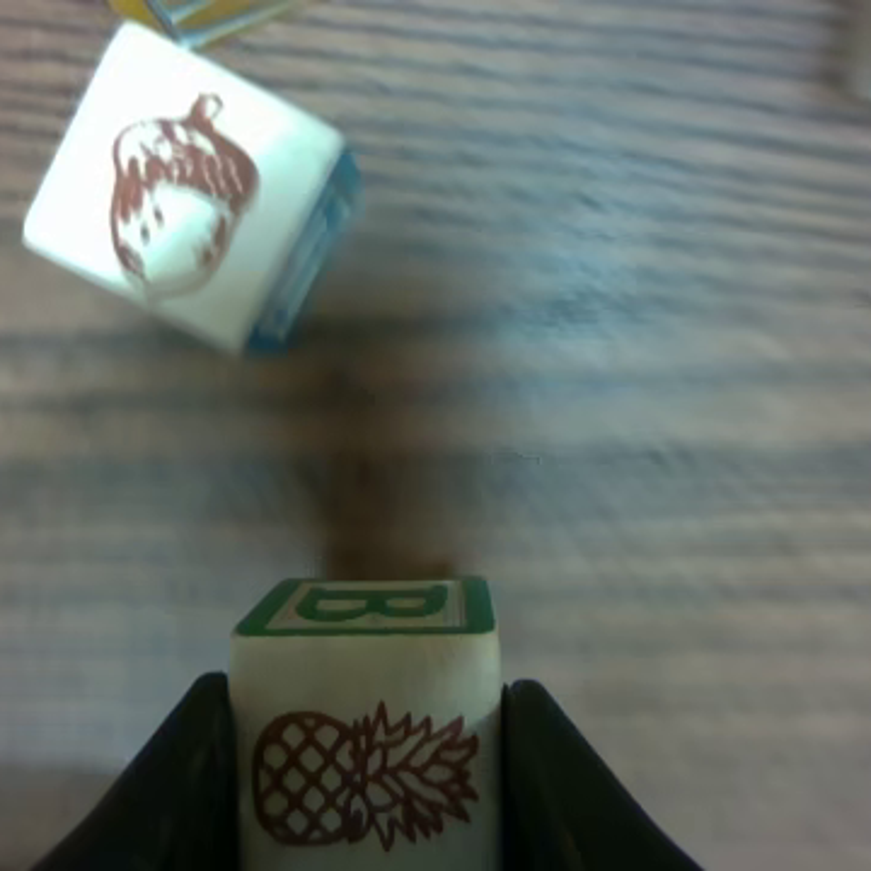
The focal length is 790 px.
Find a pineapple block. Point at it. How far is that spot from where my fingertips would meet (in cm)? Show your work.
Where the fingertips would meet: at (395, 720), depth ≈ 9.5 cm
Pineapple block: at (364, 656), depth ≈ 8.2 cm
Ahead = object depth - fingertip depth = 8.2 - 9.5 = -1.3 cm
Right of the fingertips ≈ -0.3 cm
Down from the fingertips ≈ -1.1 cm
Distance = √(ahead² + right² + down²) = √((-1.3)² + (-0.3)² + (-1.1)²) = 1.7 cm
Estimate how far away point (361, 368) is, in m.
0.126
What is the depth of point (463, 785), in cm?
8.1
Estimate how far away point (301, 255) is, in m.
0.103
